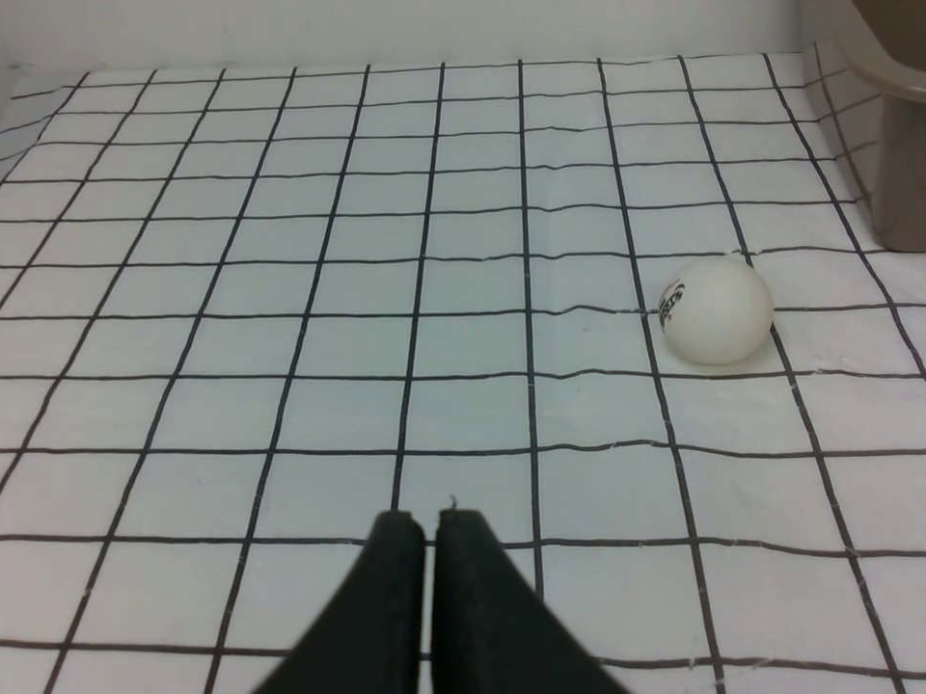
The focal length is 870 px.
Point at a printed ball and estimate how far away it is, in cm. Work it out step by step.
Location: (714, 310)
Edges: (659, 320), (772, 302)
Apparent size = sqrt((772 - 659)^2 + (320 - 302)^2) = 114 px
True size ≈ 4.0 cm
Distance from the camera = focal length * true size / apparent size = 870 * 4.0 / 114 = 30.5 cm
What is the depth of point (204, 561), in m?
0.284
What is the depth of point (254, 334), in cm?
36.3
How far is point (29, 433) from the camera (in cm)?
33.2
